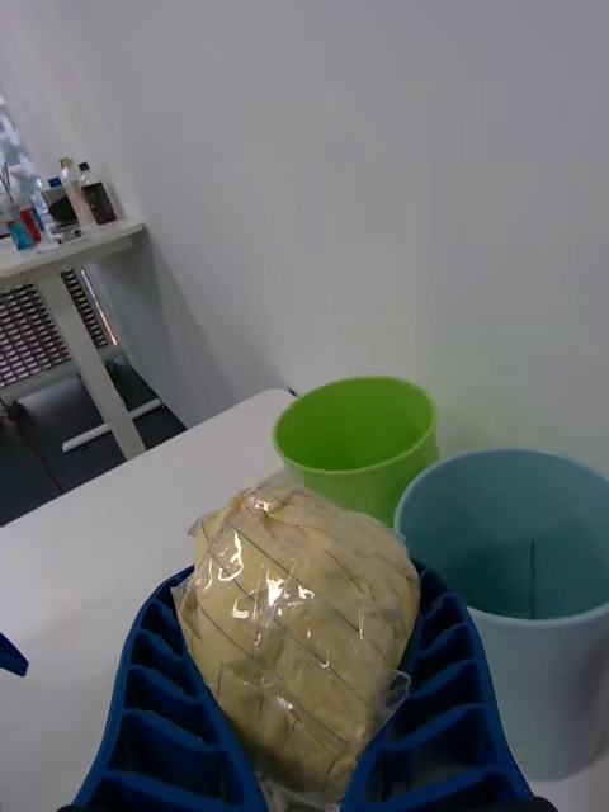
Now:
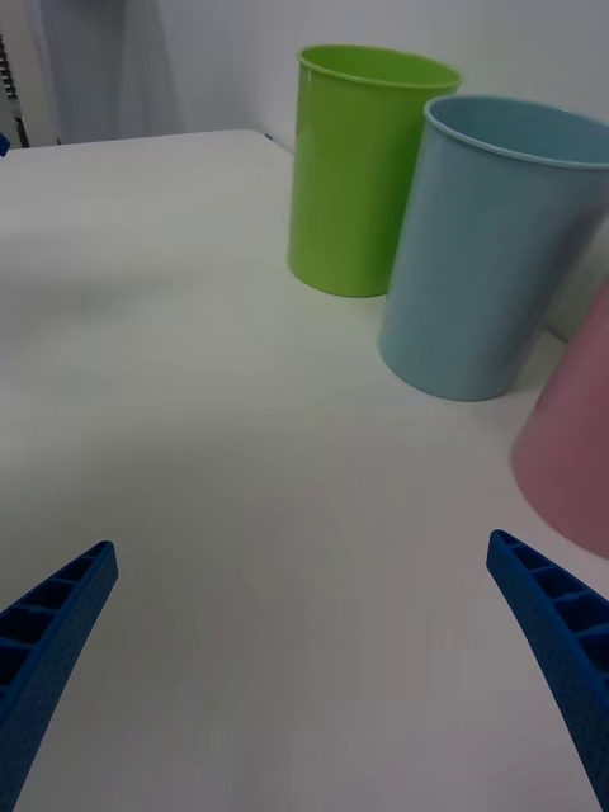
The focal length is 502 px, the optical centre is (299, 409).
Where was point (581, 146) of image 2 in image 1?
[579, 489]
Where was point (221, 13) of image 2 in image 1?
[228, 299]
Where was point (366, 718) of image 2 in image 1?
out of view
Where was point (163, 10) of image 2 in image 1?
[186, 294]
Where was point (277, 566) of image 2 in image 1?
out of view
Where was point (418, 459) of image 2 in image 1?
out of view
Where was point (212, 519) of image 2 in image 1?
out of view
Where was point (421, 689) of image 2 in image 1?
out of view
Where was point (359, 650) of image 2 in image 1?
out of view
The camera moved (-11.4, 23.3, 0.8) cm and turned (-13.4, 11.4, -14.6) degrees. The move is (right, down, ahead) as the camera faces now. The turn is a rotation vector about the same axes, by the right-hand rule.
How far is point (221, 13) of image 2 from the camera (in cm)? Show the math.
Match in image 1: (228, 299)
Lens distortion: too large to triangulate
Depth by eye ≈ 97.6 cm
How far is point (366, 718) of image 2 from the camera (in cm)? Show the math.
Match in image 1: out of view, so can't triangulate
Depth by eye ≈ 28.1 cm
